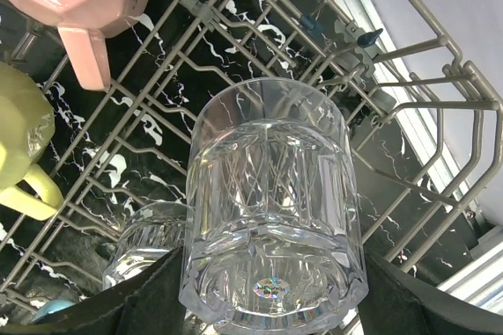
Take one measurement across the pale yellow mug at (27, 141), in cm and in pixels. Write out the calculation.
Real span ≈ 9.4 cm
Opposite edges: (27, 76), (27, 214)
Span in pixels = 214 - 76 = 138 px
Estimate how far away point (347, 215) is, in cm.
12.1
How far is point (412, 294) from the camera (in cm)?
9.2
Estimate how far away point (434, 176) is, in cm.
39.6
